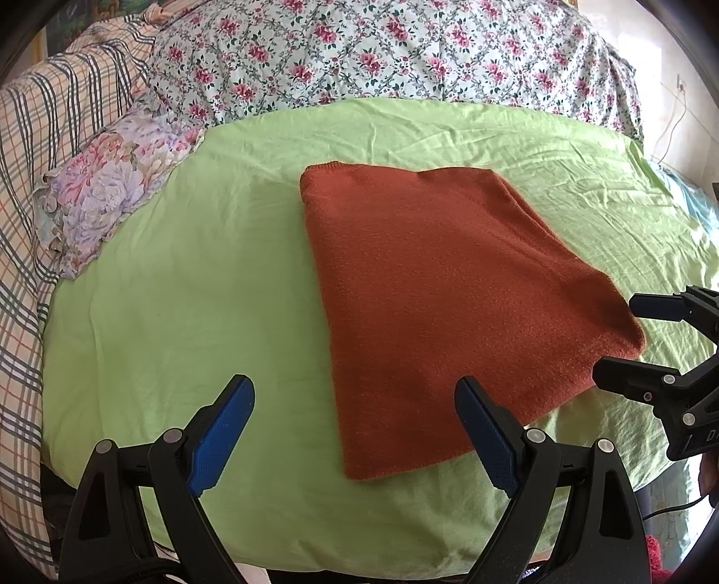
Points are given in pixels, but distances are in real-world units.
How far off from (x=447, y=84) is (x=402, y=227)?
1.608 ft

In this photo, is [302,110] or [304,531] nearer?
[304,531]

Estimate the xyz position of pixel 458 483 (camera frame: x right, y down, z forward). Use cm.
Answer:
(6.6, 11.5, 14.2)

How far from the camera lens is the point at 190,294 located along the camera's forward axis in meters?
0.26

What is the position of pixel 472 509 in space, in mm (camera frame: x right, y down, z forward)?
(75, 131, 129)

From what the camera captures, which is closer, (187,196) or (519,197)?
(519,197)

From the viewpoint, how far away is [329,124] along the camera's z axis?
1.496 ft

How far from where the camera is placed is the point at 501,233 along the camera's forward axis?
23.0 centimetres

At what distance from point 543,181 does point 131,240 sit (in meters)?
0.68

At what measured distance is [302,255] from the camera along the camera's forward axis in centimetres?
27.9

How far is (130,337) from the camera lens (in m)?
0.23

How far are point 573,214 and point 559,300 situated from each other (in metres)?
0.20

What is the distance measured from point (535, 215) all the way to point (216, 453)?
1.057ft

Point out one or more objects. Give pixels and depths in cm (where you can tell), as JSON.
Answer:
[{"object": "rust-orange knitted garment", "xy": [450, 306], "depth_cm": 18.2}, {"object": "floral quilt", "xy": [382, 50]}, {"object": "plaid blanket", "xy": [27, 135]}, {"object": "green bed sheet", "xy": [189, 306], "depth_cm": 25.0}, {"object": "floral pillow", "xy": [108, 193]}]

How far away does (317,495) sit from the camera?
0.483 feet

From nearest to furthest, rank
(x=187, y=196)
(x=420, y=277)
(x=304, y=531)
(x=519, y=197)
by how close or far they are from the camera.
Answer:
(x=304, y=531) → (x=420, y=277) → (x=519, y=197) → (x=187, y=196)

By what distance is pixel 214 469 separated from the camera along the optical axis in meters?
0.07

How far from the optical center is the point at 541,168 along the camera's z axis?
35.7 centimetres
